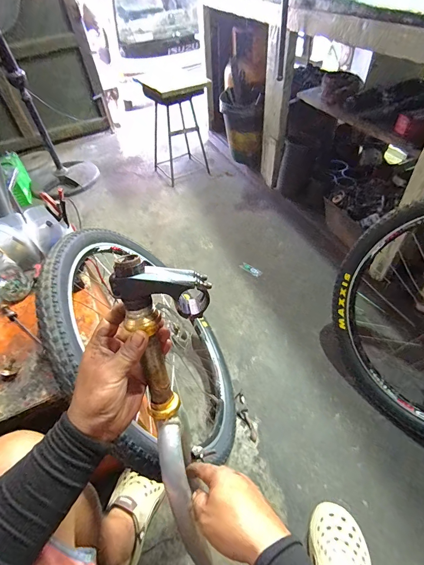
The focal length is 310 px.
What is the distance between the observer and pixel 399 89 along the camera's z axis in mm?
1139

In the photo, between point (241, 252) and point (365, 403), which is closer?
point (365, 403)

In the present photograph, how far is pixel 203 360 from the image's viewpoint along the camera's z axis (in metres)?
1.080

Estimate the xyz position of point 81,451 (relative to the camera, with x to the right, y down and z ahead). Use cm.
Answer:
(-14.5, 18.7, 34.8)

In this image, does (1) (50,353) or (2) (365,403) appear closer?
(1) (50,353)

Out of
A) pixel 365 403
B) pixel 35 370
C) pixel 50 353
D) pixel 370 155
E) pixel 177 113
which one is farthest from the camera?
pixel 177 113

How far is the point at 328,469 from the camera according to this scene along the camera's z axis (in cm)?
84.5

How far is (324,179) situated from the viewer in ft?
4.679

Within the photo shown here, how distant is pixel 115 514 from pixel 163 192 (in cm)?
153.4

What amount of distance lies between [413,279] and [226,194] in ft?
3.423

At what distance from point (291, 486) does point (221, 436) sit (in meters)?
0.243

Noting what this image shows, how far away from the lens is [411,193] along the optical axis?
35.14 inches

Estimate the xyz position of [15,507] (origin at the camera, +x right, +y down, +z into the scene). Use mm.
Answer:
(-199, 229, 320)

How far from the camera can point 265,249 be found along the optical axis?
1424mm

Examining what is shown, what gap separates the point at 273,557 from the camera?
31.2cm

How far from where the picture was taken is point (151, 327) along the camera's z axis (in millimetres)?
375

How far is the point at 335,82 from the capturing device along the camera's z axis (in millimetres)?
1316

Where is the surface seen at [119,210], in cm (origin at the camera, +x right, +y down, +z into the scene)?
(-51.1, -39.6, 173.4)

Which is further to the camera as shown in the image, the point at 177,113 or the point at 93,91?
the point at 93,91

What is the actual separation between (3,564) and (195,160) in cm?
206.9

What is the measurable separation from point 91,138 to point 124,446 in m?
2.421

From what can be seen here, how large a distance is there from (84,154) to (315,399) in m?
2.234

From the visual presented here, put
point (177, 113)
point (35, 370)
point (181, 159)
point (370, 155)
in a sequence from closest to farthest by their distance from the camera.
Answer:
point (35, 370)
point (370, 155)
point (177, 113)
point (181, 159)
